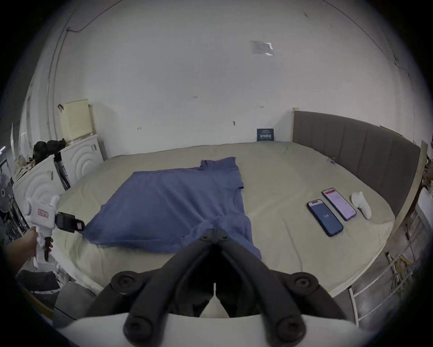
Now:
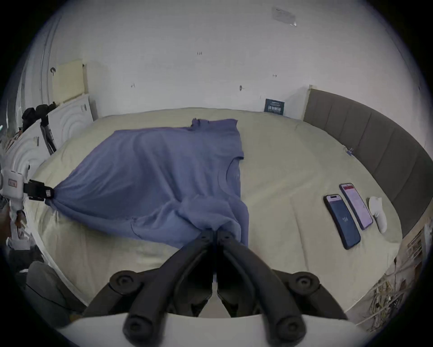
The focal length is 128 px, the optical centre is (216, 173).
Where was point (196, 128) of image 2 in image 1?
[205, 168]
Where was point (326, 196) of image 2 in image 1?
[308, 203]
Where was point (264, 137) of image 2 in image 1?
[258, 167]
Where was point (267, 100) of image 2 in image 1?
[258, 130]
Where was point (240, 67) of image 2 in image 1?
[230, 105]
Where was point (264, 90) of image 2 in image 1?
[254, 121]
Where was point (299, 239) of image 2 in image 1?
[288, 234]
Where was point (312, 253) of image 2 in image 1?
[299, 242]
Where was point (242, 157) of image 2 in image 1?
[243, 187]
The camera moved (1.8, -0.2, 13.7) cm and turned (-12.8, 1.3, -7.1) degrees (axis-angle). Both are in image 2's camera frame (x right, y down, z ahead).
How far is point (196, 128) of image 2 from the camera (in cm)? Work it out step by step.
Same point in image 1: (205, 168)
Lens distortion: small
With the camera's turn undone = (205, 168) rotated by (12.8, -1.3, 7.1) degrees = (204, 137)
Parallax in y = 137 - 128 = 9 px, too small to triangulate
Depth by eye: about 45.0 cm
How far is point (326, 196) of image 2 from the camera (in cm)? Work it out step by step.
Same point in image 1: (308, 203)
Lens distortion: too large to triangulate
Depth by eye: about 24.4 cm
